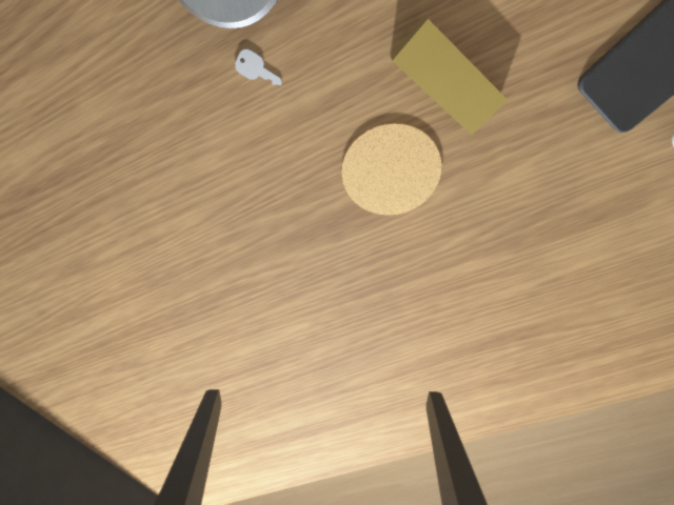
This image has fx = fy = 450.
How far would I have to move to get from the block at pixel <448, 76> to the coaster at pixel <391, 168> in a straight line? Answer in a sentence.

The 3D distance between the block at pixel <448, 76> and the coaster at pixel <391, 168> comes to 0.094 m.

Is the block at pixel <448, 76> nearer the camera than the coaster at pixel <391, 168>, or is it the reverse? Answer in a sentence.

Between the coaster at pixel <391, 168> and the block at pixel <448, 76>, the nearer to the camera turns out to be the block.

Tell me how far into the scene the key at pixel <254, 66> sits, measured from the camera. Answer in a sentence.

The key at pixel <254, 66> lies at roughly 0.366 m from the camera.

